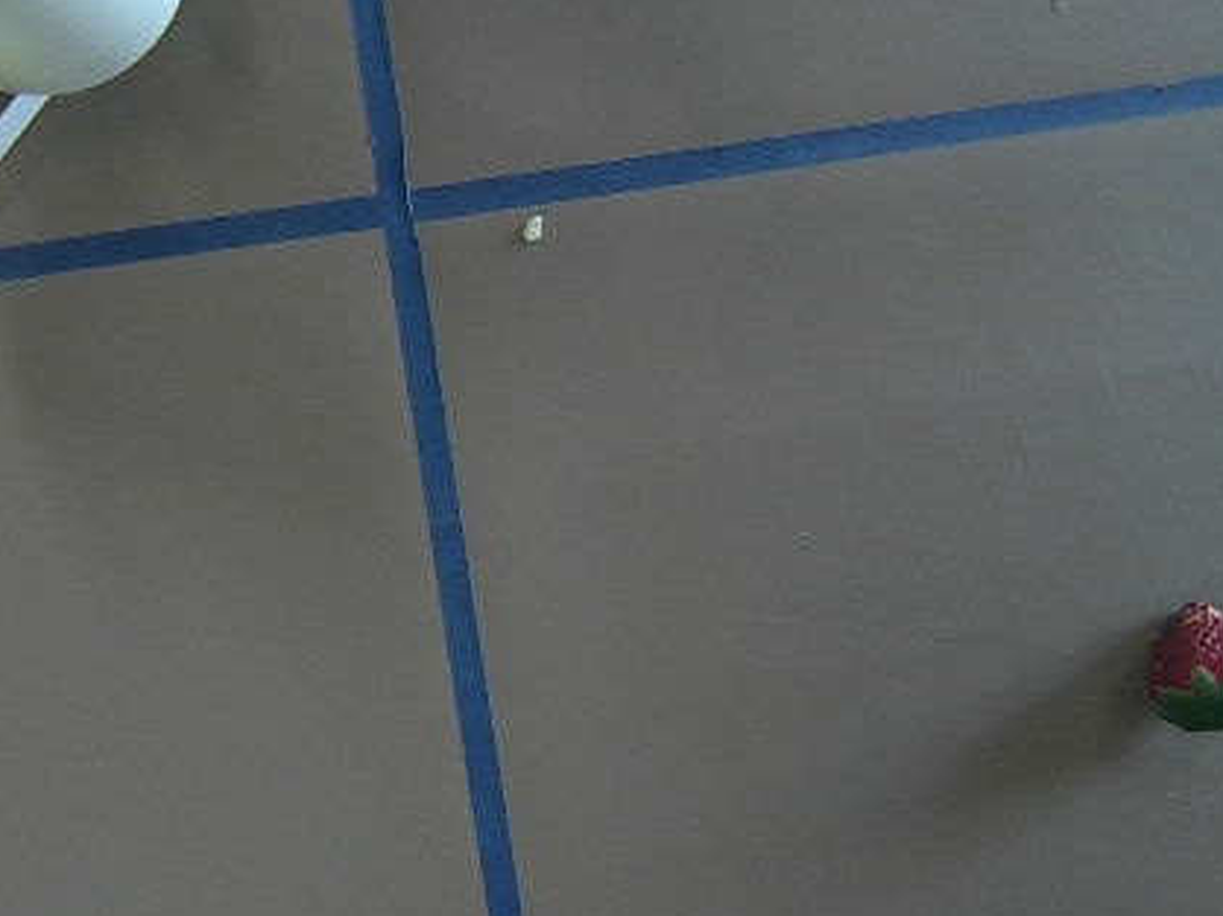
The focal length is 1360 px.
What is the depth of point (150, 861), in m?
0.394
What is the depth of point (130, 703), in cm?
39.4
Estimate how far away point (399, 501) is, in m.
0.398
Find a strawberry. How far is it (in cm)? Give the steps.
Pixel: (1206, 680)
Endpoints: (1206, 604), (1206, 730)
Size in the image = 730 - 604 = 126 px
Actual size ≈ 3.6 cm
Distance from the camera = focal length * actual size / size in the image = 1360 * 3.6 / 126 = 38.9 cm
